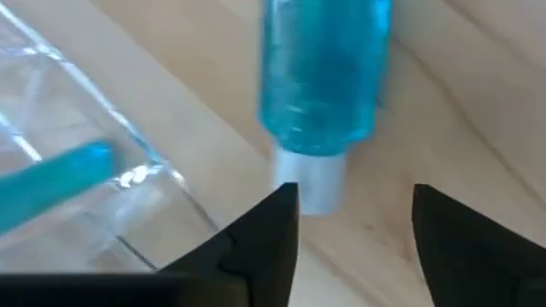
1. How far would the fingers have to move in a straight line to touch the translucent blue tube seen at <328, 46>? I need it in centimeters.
about 4.3 centimeters
